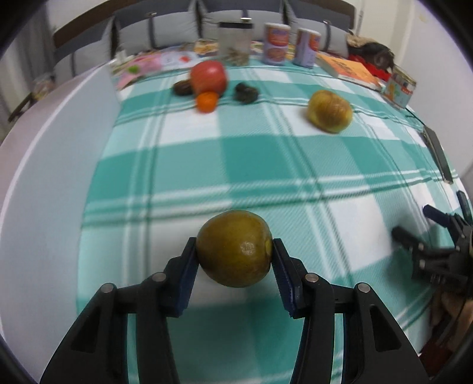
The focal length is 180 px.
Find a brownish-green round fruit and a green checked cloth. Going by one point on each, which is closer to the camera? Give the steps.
Brownish-green round fruit: pixel (235, 247), depth: about 8.9 cm
Green checked cloth: pixel (265, 165), depth: about 18.9 cm
Comparison: 8.9 < 18.9
Closer: brownish-green round fruit
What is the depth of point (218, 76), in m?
0.227
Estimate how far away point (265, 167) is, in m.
0.188
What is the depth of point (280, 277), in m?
0.086
